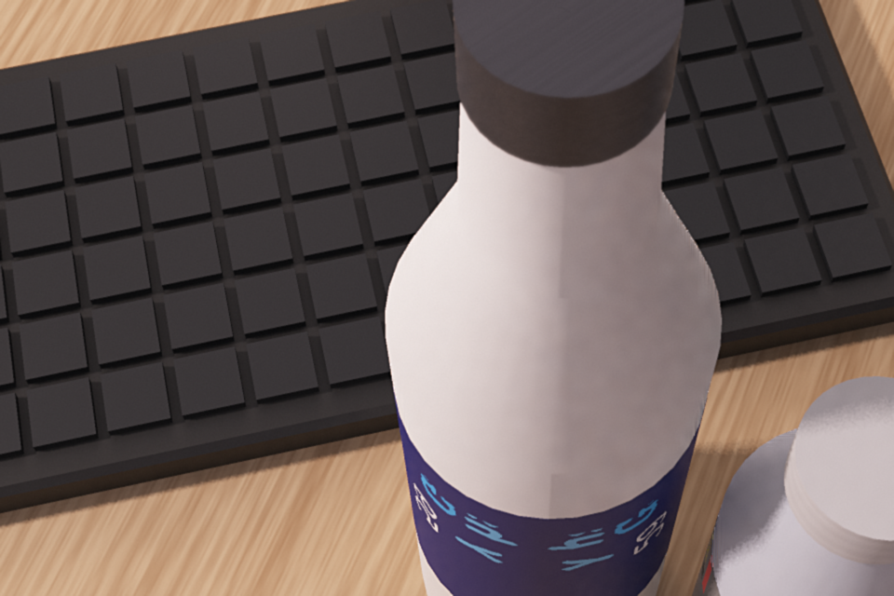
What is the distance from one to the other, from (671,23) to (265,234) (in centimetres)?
24.7

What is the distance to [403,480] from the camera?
437mm

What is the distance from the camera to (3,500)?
428 mm

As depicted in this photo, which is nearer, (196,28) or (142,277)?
(142,277)

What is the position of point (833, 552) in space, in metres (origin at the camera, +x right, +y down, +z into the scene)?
(0.067, 0.044, 0.295)

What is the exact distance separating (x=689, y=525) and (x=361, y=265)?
10.8 centimetres

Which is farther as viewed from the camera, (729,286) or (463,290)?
(729,286)

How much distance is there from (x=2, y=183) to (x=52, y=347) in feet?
0.181

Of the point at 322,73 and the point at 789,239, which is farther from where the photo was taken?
the point at 322,73

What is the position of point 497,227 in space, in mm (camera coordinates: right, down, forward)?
(7, -10, 250)

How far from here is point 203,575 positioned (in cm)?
42.8

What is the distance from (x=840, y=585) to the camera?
304 mm

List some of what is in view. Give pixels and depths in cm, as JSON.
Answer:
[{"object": "bottle", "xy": [553, 311], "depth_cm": 26.3}]

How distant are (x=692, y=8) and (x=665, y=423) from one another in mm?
218

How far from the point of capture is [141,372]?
0.435 meters

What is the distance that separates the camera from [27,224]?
17.93 inches

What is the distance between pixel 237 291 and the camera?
44.4 centimetres

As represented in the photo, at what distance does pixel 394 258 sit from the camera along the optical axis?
17.60 inches
